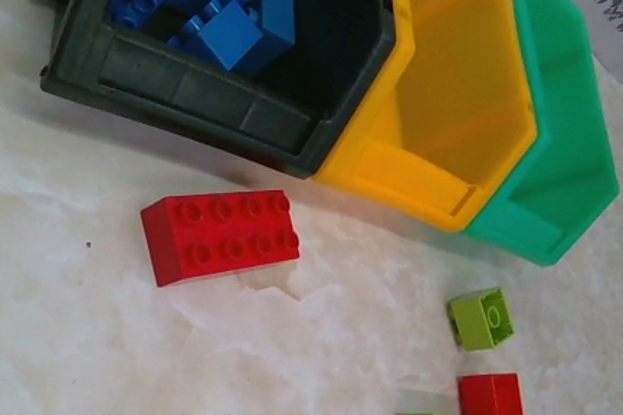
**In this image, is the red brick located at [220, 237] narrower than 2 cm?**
No

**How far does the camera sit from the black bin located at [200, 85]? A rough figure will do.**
21 cm

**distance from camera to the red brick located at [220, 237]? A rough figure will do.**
22 cm

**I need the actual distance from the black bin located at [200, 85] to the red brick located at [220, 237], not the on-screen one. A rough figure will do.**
6 cm

